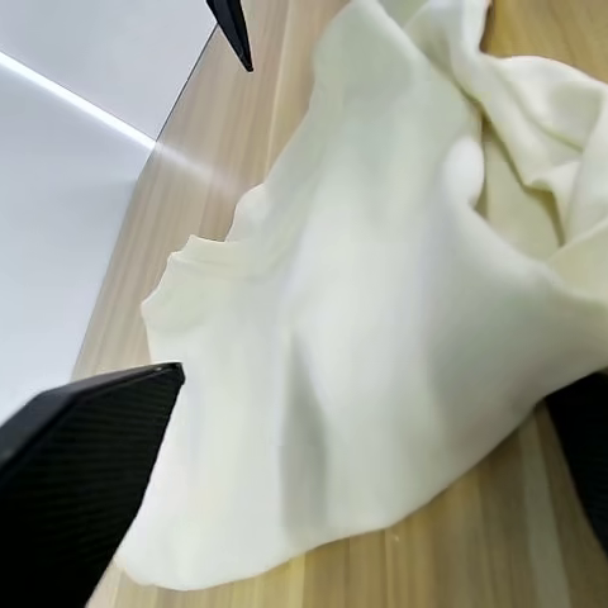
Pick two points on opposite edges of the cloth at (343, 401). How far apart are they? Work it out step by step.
Physical size ~ 21.7 cm
Endpoints: (219, 582), (572, 69)
Size in pixels = sqrt((572 - 219)**2 + (582 - 69)**2) = 623 px
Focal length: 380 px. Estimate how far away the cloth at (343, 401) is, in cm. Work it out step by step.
Depth = focal length * physical size / size in pixels = 380 * 21.7 / 623 = 13.2 cm
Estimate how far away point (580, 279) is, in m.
0.08
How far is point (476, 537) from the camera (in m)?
0.09
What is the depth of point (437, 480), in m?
0.10
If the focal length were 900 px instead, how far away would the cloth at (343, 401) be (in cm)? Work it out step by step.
Depth = focal length * physical size / size in pixels = 900 * 21.7 / 623 = 31.3 cm
